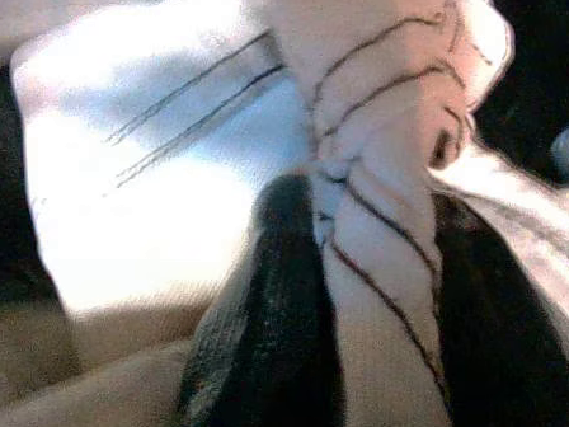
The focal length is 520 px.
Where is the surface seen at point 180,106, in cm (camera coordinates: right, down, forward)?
(-2.2, -2.3, 10.9)

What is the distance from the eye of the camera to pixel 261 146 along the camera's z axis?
0.101m

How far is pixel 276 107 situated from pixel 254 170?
0.52 inches

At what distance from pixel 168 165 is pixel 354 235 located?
5.6 cm

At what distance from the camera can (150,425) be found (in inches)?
2.55

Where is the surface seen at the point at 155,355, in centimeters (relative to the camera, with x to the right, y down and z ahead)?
(-1.6, 1.8, 6.9)

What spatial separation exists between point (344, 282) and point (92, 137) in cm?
7.5

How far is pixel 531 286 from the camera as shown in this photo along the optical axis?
0.205ft

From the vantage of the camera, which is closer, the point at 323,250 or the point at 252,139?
the point at 323,250

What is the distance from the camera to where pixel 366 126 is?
6.8cm

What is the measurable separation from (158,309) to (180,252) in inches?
0.44

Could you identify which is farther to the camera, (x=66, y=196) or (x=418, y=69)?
(x=66, y=196)

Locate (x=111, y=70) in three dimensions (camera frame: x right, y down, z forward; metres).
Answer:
(-0.039, -0.033, 0.118)

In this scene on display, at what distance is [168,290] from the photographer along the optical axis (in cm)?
10.0

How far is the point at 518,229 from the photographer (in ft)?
0.320

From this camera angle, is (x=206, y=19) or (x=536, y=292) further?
(x=206, y=19)

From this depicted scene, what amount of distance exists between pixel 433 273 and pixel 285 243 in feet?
0.061

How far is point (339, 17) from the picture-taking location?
74 mm

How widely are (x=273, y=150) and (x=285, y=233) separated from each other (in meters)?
0.037

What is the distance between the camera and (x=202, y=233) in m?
0.102

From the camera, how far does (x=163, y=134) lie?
10.9 centimetres
